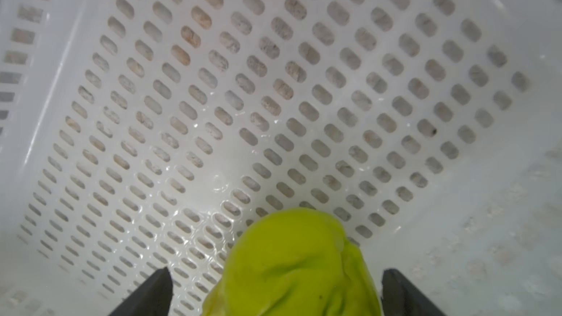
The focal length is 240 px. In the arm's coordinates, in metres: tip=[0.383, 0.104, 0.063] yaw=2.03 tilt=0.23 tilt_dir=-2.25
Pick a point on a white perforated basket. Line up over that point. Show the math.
White perforated basket: at (192, 79)
Spot straight below the gripper: (281, 283)
Error right in the picture ≈ -0.052 m
Error up in the picture ≈ 0.071 m
Picture right, in the arm's axes = (cos(yaw), sin(yaw)) = (cos(2.03), sin(2.03)) = (-0.443, 0.896)
Picture up, in the arm's axes = (-sin(yaw), cos(yaw)) = (-0.896, -0.443)
Move = error right × picture right + error up × picture up = -0.052 × (-0.443, 0.896) + 0.071 × (-0.896, -0.443) = (-0.041, -0.078) m
Goal = tip + move = (0.383, 0.104) + (-0.041, -0.078) = (0.342, 0.026) m
Distance to move = √((-0.041)² + (-0.078)²) = 0.088 m
Lined up already (within 0.02 m)? 0.088 ≥ 0.02, so no
